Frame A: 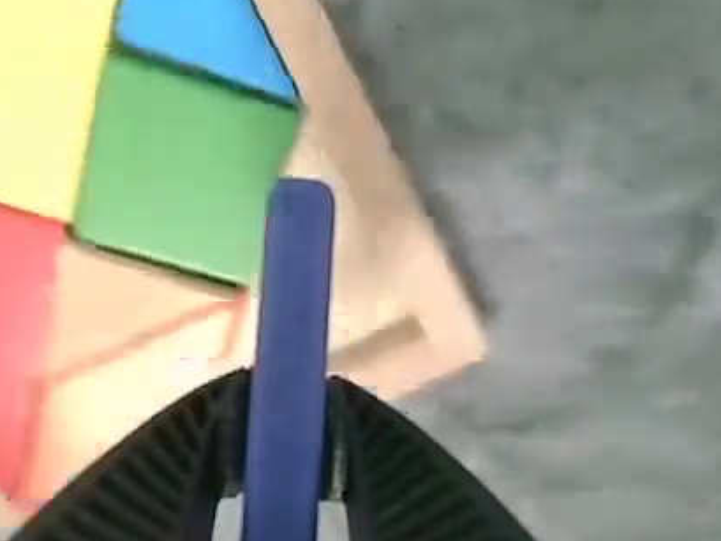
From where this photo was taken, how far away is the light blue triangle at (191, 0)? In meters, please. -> Approximately 0.140 m.
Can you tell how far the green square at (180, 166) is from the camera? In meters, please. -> Approximately 0.150 m.
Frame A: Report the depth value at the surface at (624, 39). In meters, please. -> Depth: 0.148 m.
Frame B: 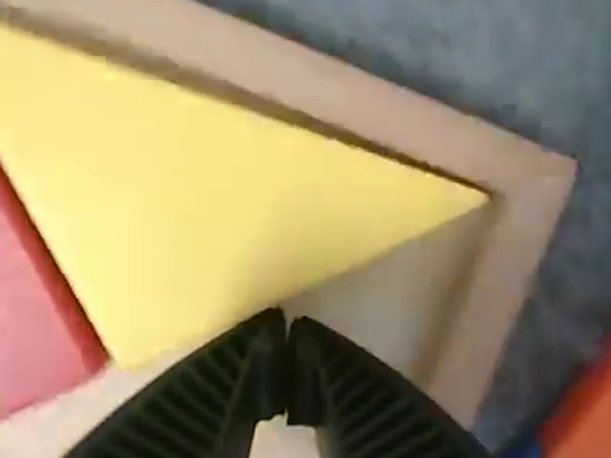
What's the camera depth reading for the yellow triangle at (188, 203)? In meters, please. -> 0.116 m, roughly.
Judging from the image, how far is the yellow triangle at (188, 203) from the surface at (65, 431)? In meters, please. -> Best guess: 0.051 m.
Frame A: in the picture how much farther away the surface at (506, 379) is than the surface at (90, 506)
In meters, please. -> The gap is 0.083 m.
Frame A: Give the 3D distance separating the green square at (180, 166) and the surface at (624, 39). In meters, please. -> Approximately 0.085 m.
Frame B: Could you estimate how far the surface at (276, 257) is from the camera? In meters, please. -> It's roughly 0.119 m from the lens.
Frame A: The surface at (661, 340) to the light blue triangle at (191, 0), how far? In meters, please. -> They're about 0.115 m apart.
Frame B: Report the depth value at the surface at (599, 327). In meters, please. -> 0.130 m or so.
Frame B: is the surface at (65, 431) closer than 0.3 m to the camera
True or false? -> true
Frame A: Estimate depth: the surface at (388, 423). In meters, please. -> Roughly 0.115 m from the viewpoint.
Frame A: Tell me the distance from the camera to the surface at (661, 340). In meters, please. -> Depth: 0.170 m.
